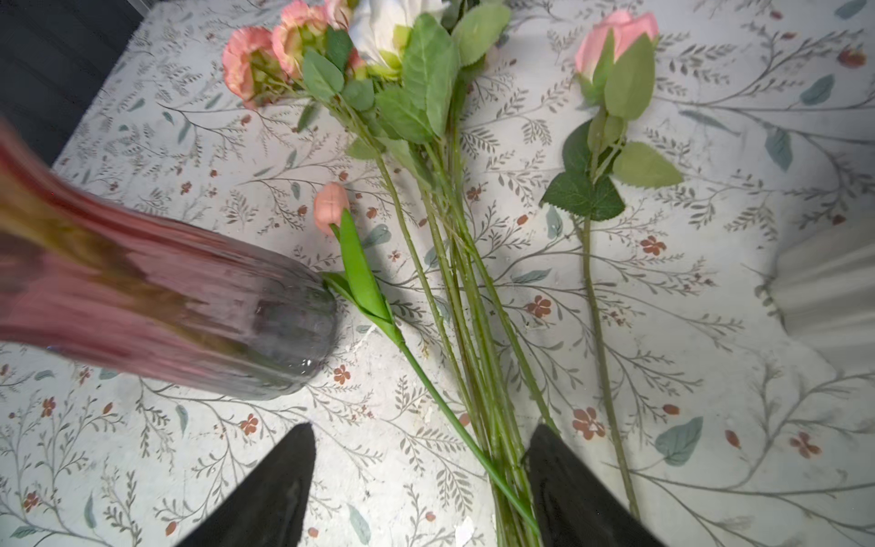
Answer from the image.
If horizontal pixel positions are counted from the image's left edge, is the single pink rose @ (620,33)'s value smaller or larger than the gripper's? larger
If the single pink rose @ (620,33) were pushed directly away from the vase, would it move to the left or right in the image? right
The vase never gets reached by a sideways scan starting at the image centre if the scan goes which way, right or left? right
